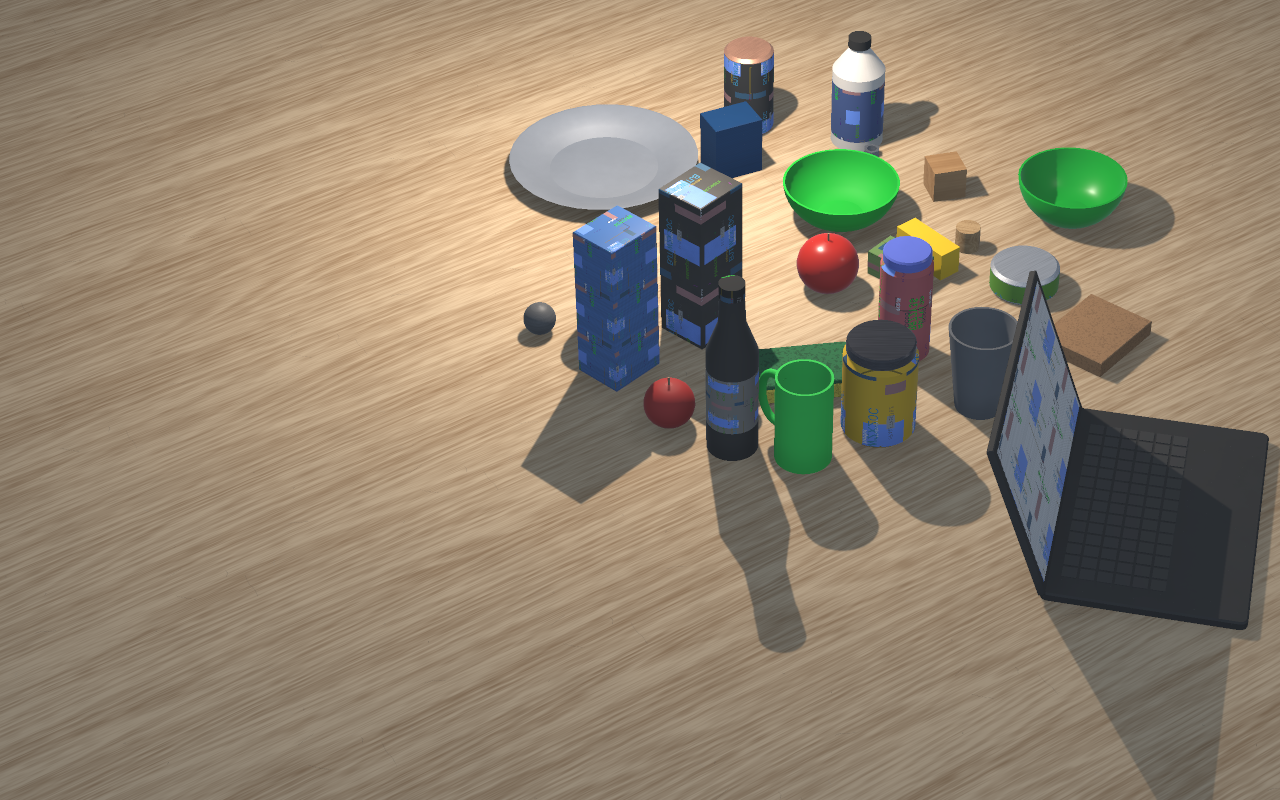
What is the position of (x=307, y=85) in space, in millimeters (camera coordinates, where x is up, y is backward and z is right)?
(437, -3679, -462)

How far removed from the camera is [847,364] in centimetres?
299.2

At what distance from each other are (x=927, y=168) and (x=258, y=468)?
3.191 ft

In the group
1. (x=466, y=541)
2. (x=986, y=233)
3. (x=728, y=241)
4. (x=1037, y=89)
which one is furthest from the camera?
(x=1037, y=89)

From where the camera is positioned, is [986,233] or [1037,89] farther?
[1037,89]

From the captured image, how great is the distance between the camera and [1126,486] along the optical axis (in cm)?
296.2

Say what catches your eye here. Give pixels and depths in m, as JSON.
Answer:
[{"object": "cup", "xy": [979, 359], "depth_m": 3.010}, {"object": "cylinder", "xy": [968, 236], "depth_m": 3.316}]

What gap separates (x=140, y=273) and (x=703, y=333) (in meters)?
0.729

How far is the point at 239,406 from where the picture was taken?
10.271ft

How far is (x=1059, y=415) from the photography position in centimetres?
297.8

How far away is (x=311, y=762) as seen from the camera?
2.682 meters

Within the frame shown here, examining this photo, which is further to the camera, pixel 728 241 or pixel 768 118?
pixel 768 118

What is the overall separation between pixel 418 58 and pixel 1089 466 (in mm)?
1233

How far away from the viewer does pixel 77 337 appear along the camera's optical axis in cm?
324.3

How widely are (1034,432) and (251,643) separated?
0.872 meters

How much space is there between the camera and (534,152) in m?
3.513

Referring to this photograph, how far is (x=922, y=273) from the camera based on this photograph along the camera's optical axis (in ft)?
10.099

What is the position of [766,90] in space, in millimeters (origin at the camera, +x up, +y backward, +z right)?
(410, -3510, 168)
